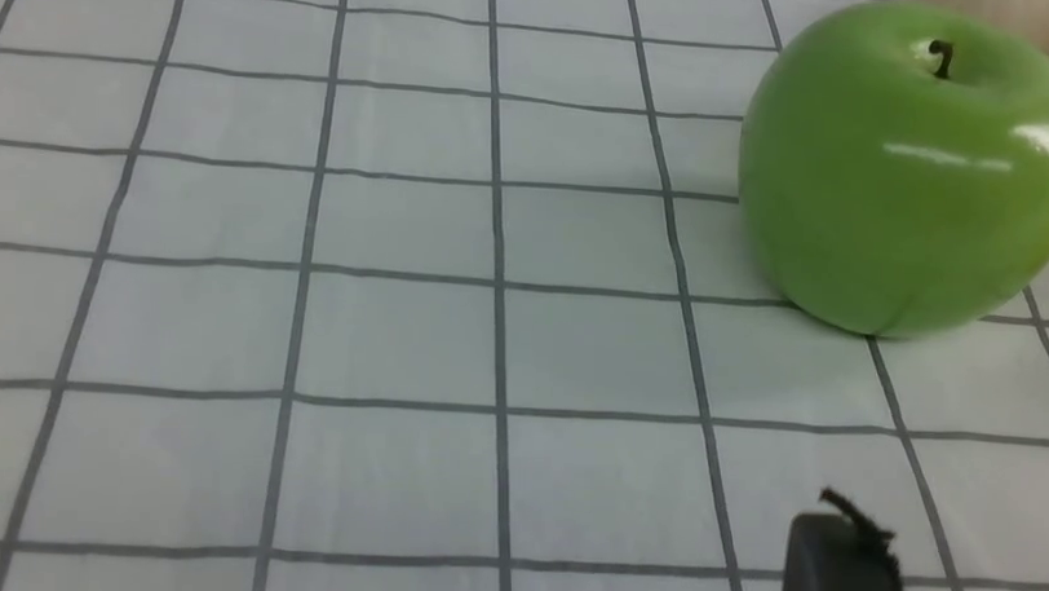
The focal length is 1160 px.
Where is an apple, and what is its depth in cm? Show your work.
Location: (910, 127)
Opposite edges: (854, 331), (959, 14)
Size in pixels = sqrt((959 - 854)**2 + (331 - 14)**2) = 334 px
True size ~ 7.8 cm
Distance from the camera = focal length * true size / size in pixels = 1160 * 7.8 / 334 = 27.1 cm
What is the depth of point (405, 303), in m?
0.28
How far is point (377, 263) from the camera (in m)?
0.29
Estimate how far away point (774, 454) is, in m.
0.27
